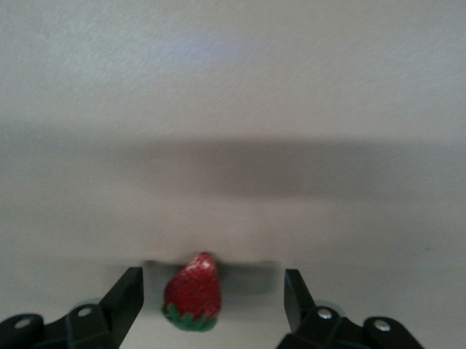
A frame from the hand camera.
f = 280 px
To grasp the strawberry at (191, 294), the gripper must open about 2.8cm.
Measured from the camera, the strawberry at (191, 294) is 13.9cm away.
